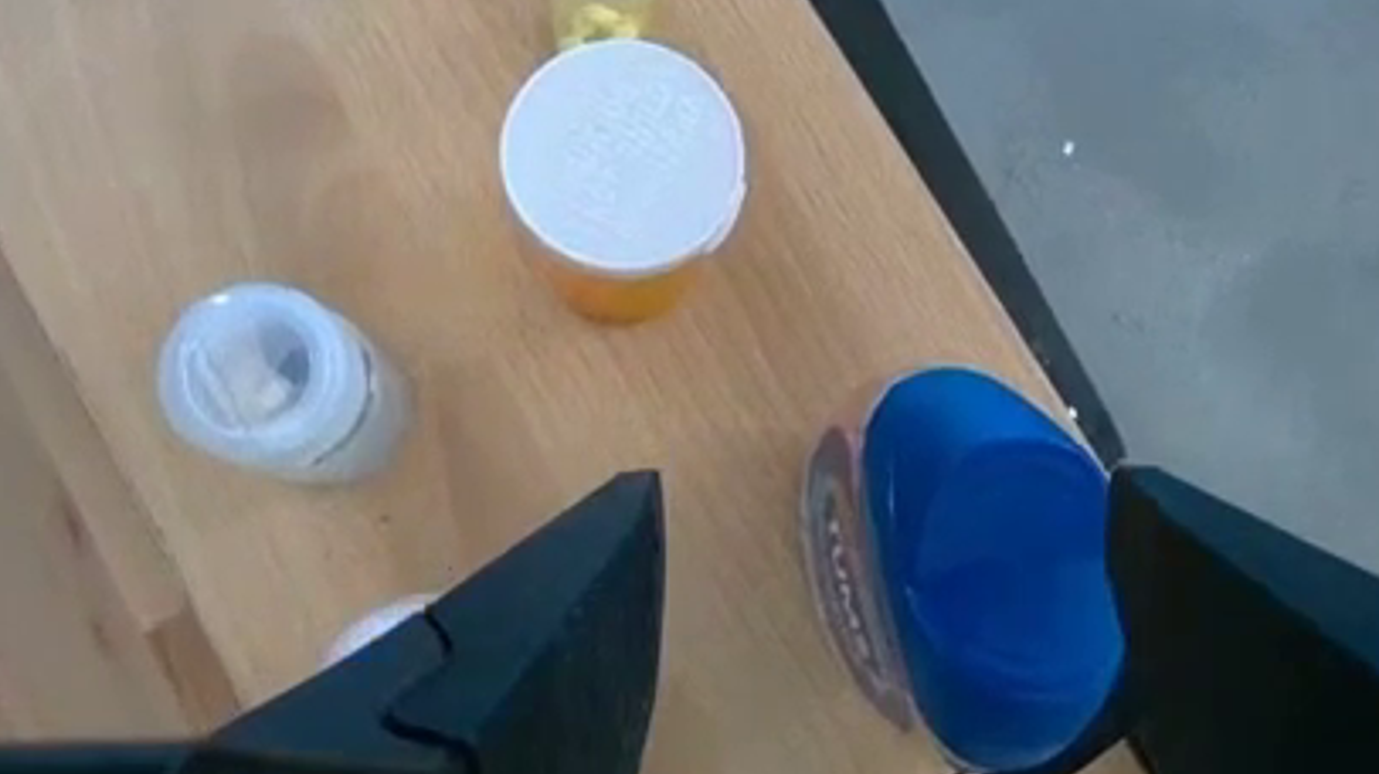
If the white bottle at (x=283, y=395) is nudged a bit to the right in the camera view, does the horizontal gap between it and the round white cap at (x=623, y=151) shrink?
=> yes
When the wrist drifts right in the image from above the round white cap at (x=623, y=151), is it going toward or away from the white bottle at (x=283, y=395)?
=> away from
